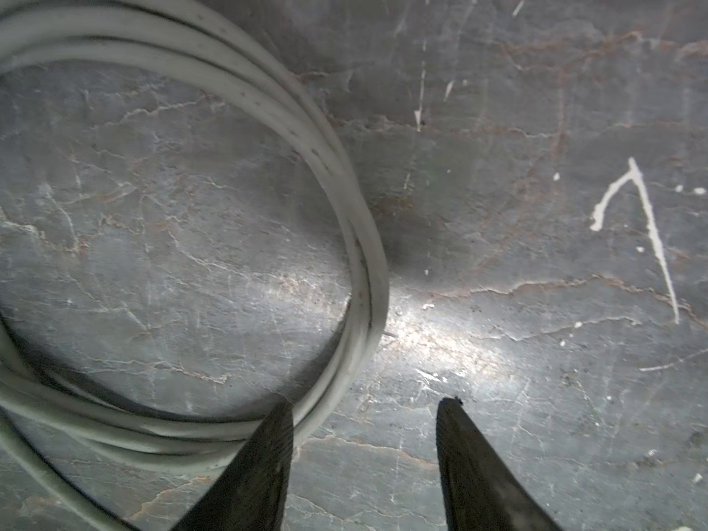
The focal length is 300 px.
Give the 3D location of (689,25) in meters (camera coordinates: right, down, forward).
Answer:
(0.105, -0.070, 0.085)

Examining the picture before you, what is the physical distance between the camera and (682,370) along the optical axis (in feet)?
0.414

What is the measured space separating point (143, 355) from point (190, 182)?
83 mm

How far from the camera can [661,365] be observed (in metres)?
0.126

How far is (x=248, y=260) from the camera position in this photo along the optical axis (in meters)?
0.124

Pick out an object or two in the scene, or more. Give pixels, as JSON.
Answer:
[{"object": "grey cable coil", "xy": [368, 257]}]

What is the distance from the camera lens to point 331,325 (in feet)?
0.430

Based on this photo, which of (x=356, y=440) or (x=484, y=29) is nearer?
(x=484, y=29)

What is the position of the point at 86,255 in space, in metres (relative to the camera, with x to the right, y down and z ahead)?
(-0.112, -0.004, 0.129)

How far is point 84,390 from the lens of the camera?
15.4cm

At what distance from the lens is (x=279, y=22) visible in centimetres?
9.4

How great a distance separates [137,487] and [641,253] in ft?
0.885

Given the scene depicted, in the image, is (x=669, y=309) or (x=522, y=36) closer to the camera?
(x=522, y=36)

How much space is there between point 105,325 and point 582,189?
0.675 ft

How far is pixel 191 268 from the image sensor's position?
5.01 inches

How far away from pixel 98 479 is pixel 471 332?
0.217 m

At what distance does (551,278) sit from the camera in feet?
0.383
